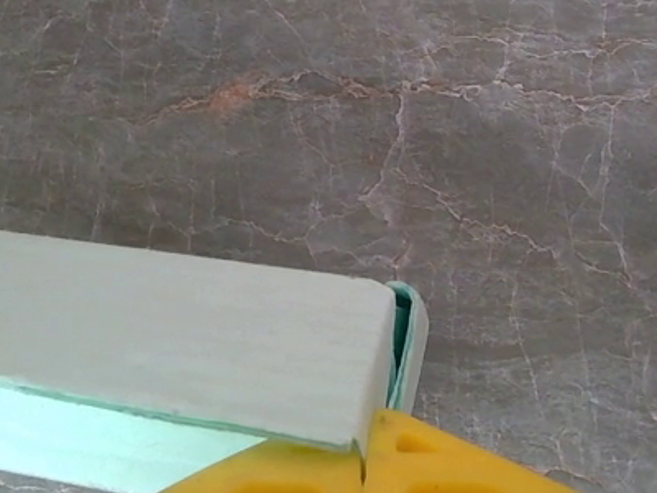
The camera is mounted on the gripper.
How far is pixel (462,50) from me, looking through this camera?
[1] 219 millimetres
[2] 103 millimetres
1
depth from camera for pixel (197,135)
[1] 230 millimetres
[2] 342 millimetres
1
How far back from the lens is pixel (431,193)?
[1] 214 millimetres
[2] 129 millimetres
1
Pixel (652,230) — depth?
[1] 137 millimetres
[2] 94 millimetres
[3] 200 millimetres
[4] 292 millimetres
3
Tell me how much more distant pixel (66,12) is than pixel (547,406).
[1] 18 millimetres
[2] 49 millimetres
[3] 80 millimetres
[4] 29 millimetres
2
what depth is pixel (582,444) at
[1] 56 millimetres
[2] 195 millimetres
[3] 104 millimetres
2
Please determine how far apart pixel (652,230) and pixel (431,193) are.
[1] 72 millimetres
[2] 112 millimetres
1
